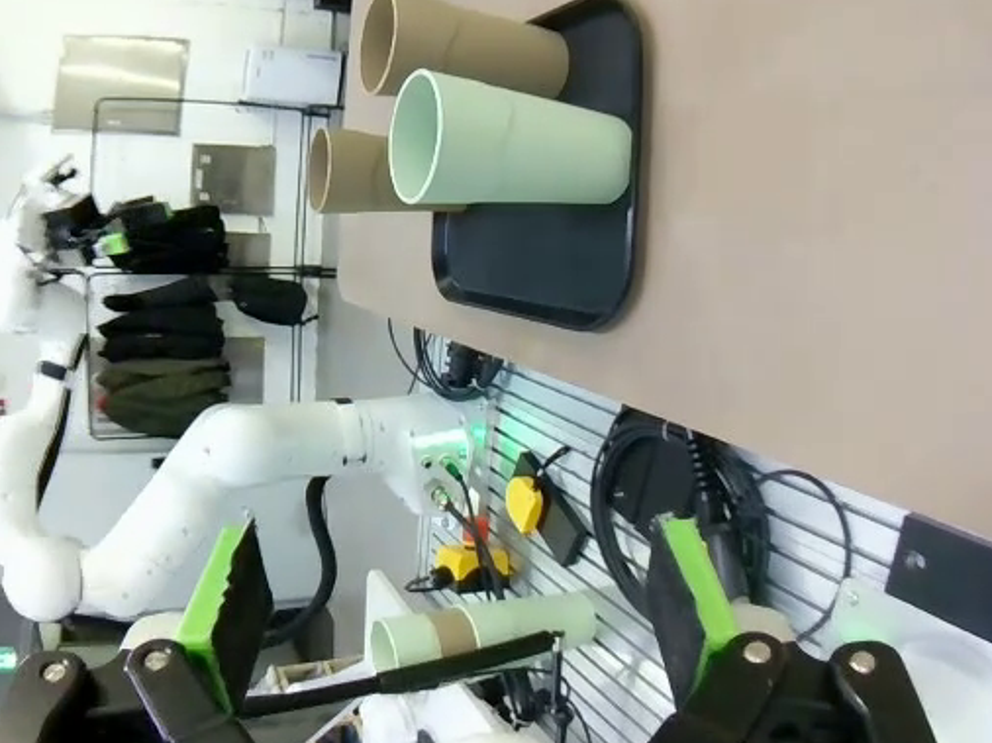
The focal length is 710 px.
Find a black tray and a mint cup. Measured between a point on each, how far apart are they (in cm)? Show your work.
Black tray: at (549, 263), depth: about 59.3 cm
Mint cup: at (467, 142), depth: about 41.9 cm
Offset across the image: about 9.5 cm
Depth offset = 59.3 - 41.9 = 17.4 cm
Total distance = sqrt(offset across the image^2 + depth offset^2) = sqrt(9.5^2 + 17.4^2) = 19.8 cm
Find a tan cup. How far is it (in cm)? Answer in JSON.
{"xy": [410, 32], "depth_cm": 48.2}
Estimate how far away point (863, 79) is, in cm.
31.0
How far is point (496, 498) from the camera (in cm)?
95.4
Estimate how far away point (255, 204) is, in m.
4.181
